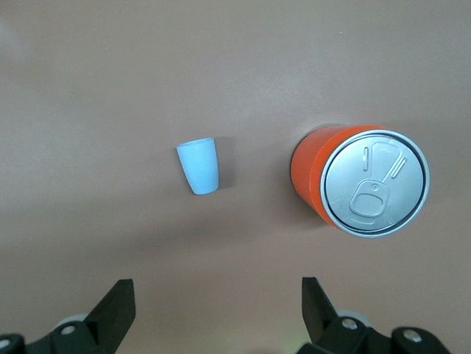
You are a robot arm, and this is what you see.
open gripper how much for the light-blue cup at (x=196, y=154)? 6.9 cm
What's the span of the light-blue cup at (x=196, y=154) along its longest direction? 11.4 cm
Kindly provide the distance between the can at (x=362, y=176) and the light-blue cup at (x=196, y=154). 30.3 cm
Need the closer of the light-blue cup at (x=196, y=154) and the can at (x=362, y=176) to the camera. the can
